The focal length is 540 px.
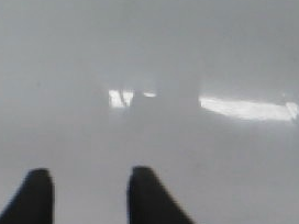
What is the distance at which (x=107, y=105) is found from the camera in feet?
0.916

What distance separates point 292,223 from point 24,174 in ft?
0.449

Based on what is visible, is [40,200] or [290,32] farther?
[290,32]

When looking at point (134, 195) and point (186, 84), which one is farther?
point (186, 84)

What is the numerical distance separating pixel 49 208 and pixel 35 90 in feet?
0.571

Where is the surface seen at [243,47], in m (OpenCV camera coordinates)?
(0.047, -0.032, 0.274)

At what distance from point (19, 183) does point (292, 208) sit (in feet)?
0.661

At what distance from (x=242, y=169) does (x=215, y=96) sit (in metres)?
0.038

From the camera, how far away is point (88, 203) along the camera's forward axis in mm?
284

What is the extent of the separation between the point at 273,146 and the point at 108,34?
0.326 ft

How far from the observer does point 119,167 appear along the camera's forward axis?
28.2 centimetres

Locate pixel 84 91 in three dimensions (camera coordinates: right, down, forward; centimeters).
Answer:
(-3.4, -1.0, 27.9)

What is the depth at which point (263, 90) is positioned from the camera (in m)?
0.275

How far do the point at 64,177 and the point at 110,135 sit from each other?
0.108 feet

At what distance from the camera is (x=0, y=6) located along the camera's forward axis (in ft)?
0.909

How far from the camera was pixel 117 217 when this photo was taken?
0.284 m

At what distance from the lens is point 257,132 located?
0.277 metres

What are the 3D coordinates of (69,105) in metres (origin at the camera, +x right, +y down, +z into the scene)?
(-0.042, -0.003, 0.280)

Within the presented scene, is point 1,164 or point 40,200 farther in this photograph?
point 1,164

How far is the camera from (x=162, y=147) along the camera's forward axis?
0.280m

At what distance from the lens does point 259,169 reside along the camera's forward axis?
279mm
